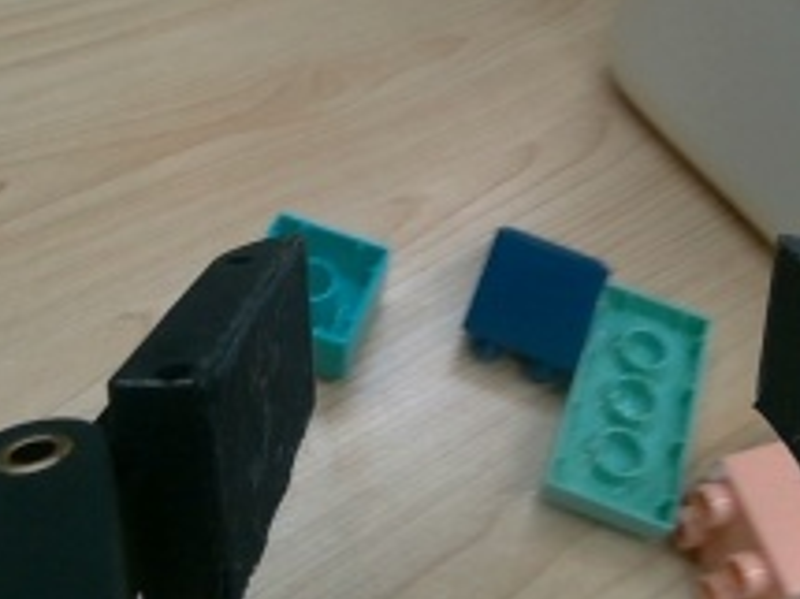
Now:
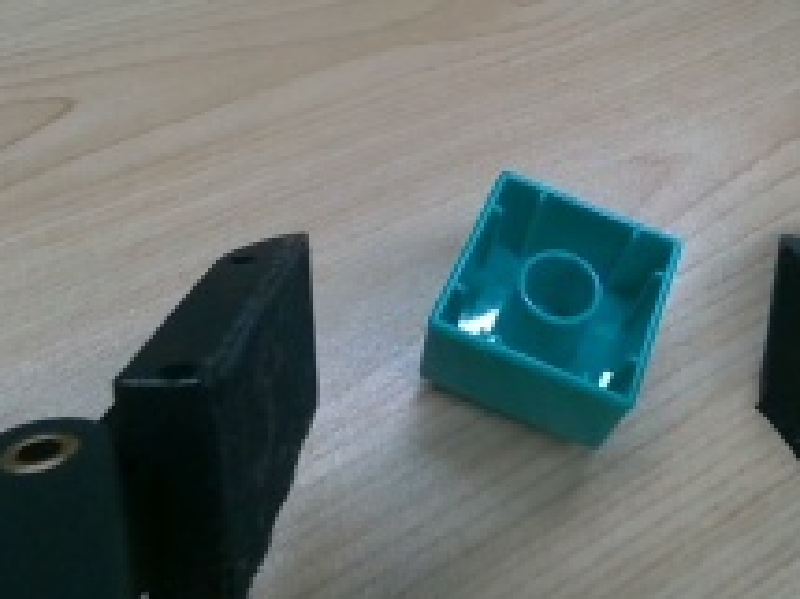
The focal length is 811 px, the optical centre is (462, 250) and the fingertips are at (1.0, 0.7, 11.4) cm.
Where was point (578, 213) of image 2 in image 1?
[326, 235]
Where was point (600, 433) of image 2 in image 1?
[338, 367]
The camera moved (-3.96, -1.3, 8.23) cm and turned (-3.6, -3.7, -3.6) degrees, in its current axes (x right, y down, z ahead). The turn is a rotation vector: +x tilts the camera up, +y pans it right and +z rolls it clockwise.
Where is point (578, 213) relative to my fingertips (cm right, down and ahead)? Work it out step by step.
Match in image 1: (326, 235)
Lens distortion: small
With the camera's turn undone = (326, 235) rotated by (3.6, 3.7, 3.6) degrees = (382, 177)
Shift in x = 382 - 578 = -196 px
Pixels from centre = 382 - 462 = -80 px
Depth = (focal length × move right - pixels from centre × move ahead) / shift = (811 × (-3.96) - (-80) × 8.23) / (-196) = (-3211.56 - (-658.4)) / (-196) = -2553.16 / (-196) = 13.0 cm
Right of the camera = (x - centre x) × depth / focal length = (578 - 462) × 13.0 / 811 = 1.9 cm
Down from the camera = (y - centre y) × depth / focal length = (213 - 250) × 13.0 / 811 = -0.6 cm
From the fingertips = (right, down, depth) - fingertips = (1.9, -0.6, 13.0) - (1.0, 0.7, 11.4) = (0.9, -1.3, 1.6) cm
Would closing now pinch that exact spot? no
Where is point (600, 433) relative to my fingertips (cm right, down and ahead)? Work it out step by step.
Match in image 1: (338, 367)
Lens distortion: small
With the camera's turn undone = (338, 367) rotated by (3.6, 3.7, 3.6) degrees = (386, 308)
Shift in x = 386 - 600 = -214 px
Pixels from centre = 386 - 462 = -76 px
Depth = (focal length × move right - pixels from centre × move ahead) / shift = (811 × (-3.96) - (-76) × 8.23) / (-214) = (-3211.56 - (-625.48)) / (-214) = -2586.08 / (-214) = 12.1 cm
Right of the camera = (x - centre x) × depth / focal length = (600 - 462) × 12.1 / 811 = 2.1 cm
Down from the camera = (y - centre y) × depth / focal length = (433 - 250) × 12.1 / 811 = 2.7 cm
From the fingertips = (right, down, depth) - fingertips = (2.1, 2.7, 12.1) - (1.0, 0.7, 11.4) = (1.1, 2.0, 0.7) cm
Would closing now pinch that exact spot? no
